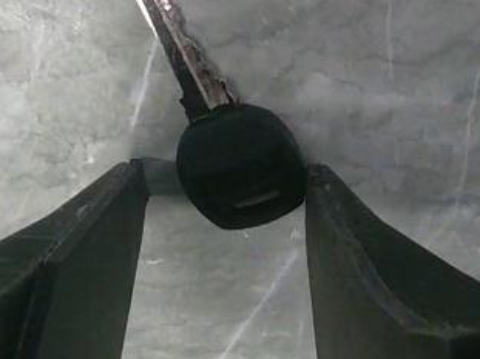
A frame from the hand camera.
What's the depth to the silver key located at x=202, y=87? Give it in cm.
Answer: The distance from the camera to the silver key located at x=202, y=87 is 14.0 centimetres.
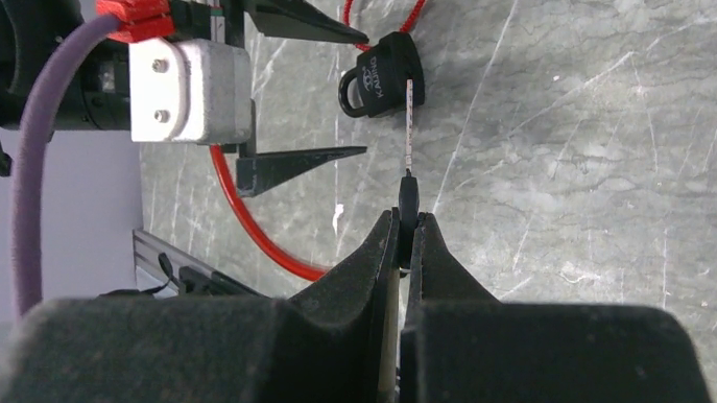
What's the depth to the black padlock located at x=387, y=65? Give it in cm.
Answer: The distance from the camera to the black padlock located at x=387, y=65 is 33.9 centimetres.
